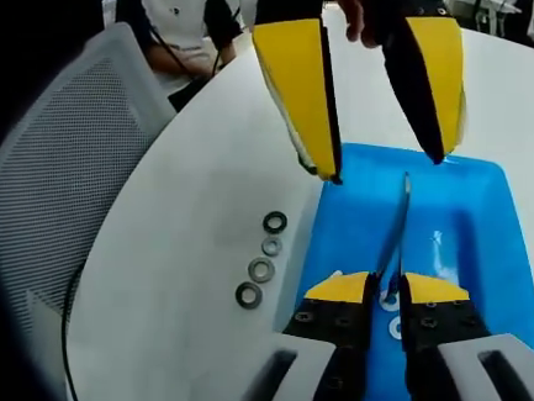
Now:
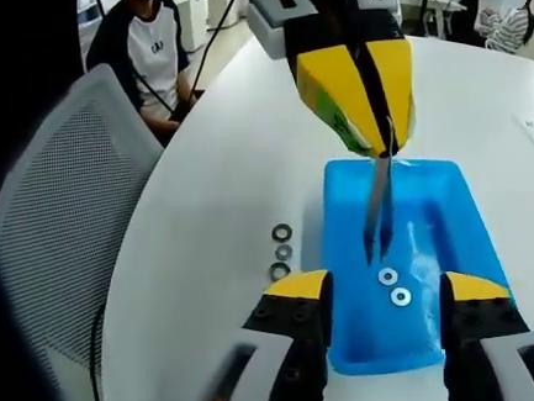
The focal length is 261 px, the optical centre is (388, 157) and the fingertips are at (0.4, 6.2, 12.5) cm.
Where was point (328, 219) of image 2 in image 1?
[324, 216]
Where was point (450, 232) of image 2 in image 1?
[480, 248]
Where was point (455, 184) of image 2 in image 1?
[497, 191]
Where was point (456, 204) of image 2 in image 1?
[494, 215]
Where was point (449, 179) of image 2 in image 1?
[490, 184]
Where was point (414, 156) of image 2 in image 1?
[456, 152]
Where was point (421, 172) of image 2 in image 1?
[459, 171]
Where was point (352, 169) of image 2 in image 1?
[371, 158]
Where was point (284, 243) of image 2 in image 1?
[274, 236]
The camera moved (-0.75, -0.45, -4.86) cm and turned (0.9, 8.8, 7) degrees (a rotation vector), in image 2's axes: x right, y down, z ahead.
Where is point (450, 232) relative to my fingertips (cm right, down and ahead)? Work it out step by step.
Match in image 1: (480, 248)
Lens distortion: too large to triangulate
Depth ≈ 23.1 cm
Right of the camera ≈ 5.8 cm
Down from the camera ≈ 7.0 cm
From the fingertips = (right, down, depth) - fingertips = (5.8, 7.0, 23.1) - (0.4, 6.2, 12.5) = (5.4, 0.8, 10.6) cm
If I closed now, would that point be between the fingertips? no
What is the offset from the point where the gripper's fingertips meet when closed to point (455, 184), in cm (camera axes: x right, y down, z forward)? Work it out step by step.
Match in image 1: (497, 191)
Lens distortion: small
Without the rotation = (497, 191) rotated by (-0.9, -8.8, -7) degrees = (456, 183)
Parallax in x = 456 - 455 = 1 px, too small to triangulate
Depth ≈ 23.5 cm
Right of the camera ≈ 6.2 cm
Down from the camera ≈ 2.5 cm
From the fingertips = (right, down, depth) - fingertips = (6.2, 2.5, 23.5) - (0.4, 6.2, 12.5) = (5.8, -3.7, 11.0) cm
If I closed now, would that point be between the fingertips? no
